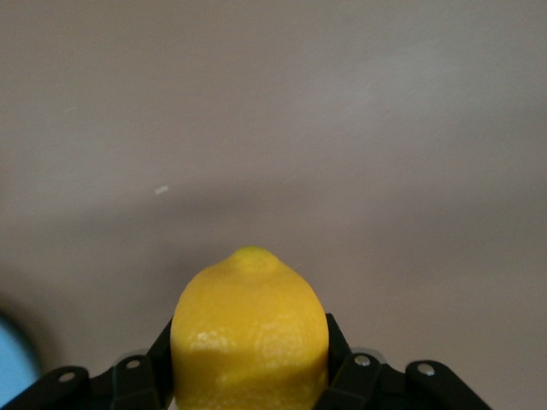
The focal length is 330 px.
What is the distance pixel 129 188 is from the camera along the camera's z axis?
302mm

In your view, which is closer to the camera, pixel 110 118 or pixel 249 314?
pixel 249 314

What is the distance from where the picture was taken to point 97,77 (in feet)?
0.940

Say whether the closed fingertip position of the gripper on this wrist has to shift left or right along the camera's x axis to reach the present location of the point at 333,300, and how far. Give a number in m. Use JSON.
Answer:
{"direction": "right", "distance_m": 0.066}

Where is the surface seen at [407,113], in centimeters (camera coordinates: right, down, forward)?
(11.4, -8.1, 28.6)

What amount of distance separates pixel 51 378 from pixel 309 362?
3.23 inches

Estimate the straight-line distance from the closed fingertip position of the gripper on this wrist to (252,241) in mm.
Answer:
147

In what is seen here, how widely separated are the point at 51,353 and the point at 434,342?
38.3cm

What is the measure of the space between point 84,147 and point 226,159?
13.0 cm

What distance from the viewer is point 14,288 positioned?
1.055ft

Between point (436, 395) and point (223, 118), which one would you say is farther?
point (223, 118)

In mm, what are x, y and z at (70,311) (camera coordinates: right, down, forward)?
(-203, 104, 324)

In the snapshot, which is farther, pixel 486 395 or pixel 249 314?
pixel 486 395

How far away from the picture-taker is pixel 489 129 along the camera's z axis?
286 millimetres

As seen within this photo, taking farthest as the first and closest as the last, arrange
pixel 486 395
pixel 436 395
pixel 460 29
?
pixel 486 395 → pixel 460 29 → pixel 436 395

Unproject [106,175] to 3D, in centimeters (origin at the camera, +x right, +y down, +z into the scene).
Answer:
(-15.5, -2.8, 30.1)

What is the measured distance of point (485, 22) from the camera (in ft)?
0.892

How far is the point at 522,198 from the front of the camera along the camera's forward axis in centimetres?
29.6

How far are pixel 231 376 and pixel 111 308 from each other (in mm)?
268

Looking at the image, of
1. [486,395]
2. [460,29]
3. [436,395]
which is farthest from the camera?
[486,395]

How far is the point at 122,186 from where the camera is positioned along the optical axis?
302mm

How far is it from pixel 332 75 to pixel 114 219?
236 mm

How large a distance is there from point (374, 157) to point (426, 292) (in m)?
0.139

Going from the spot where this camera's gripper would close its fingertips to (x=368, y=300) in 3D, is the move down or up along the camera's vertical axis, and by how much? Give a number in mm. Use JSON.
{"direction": "down", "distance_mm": 30}

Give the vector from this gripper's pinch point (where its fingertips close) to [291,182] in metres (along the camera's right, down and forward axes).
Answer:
(0.025, -0.081, 0.134)

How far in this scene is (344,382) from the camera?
98 mm

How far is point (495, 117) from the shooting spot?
285 millimetres
